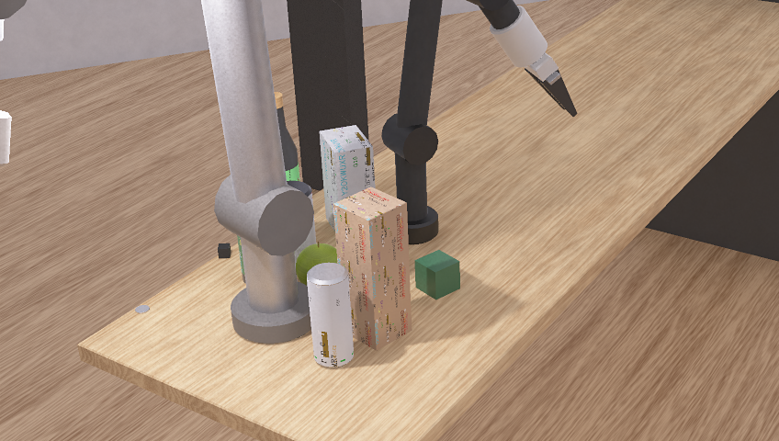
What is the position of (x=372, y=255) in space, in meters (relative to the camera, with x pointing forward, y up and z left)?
(1.390, -0.045, 0.022)

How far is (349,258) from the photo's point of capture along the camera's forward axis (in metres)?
1.426

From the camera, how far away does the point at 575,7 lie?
510.7 centimetres

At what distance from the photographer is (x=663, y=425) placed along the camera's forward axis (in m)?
2.408

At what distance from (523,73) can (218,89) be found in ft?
3.723

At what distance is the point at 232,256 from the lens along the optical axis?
1700 millimetres

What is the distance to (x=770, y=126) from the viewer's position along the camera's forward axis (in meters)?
2.859

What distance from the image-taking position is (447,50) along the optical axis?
466.0 cm

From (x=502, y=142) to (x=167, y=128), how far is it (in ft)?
7.385

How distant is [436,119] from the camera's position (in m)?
2.148

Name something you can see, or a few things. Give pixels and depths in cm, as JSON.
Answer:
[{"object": "can", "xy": [330, 314], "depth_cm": 138.4}]

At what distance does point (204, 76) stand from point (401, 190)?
2.969 meters

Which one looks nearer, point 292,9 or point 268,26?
point 292,9

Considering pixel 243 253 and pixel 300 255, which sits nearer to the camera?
pixel 243 253

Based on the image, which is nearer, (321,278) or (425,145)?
(321,278)

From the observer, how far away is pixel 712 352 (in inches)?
104.08

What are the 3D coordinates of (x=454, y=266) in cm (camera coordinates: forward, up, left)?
(156.3, -6.7, -9.3)

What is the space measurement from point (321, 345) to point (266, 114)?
30.7 centimetres
